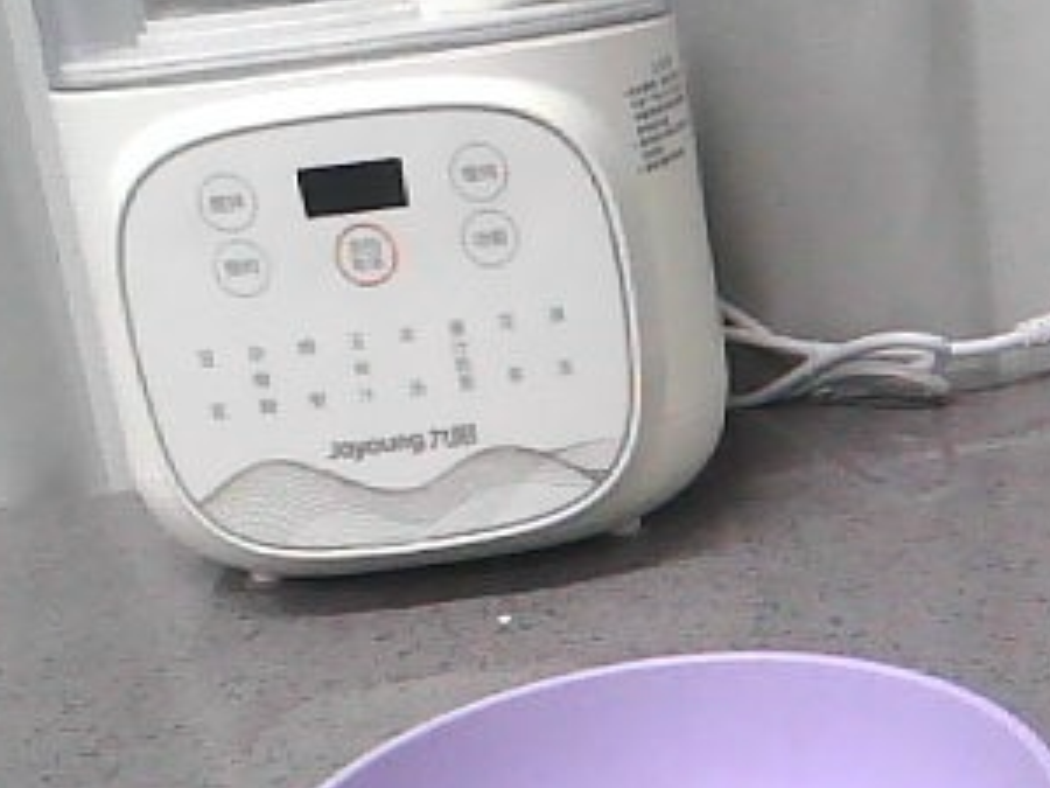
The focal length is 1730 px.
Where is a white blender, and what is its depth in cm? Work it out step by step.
Pixel: (365, 61)
Edges: (76, 215), (685, 105)
Apparent size = √((685 − 76)² + (215 − 105)²) = 619 px
Real size ≈ 18.8 cm
Distance from the camera = focal length × real size ÷ apparent size = 1730 × 18.8 ÷ 619 = 52.5 cm
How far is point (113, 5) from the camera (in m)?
0.586
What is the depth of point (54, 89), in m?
0.522
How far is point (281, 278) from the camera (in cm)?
50.8
